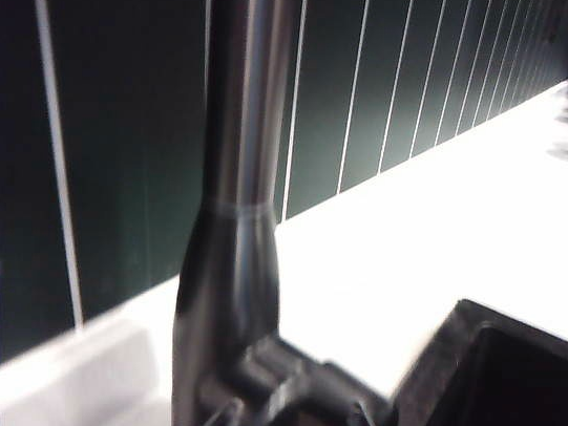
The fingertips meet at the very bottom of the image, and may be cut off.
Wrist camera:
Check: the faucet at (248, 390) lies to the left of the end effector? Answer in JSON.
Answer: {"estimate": true}
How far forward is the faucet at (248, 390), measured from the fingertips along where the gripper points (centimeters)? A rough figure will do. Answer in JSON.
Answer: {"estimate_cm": 6}
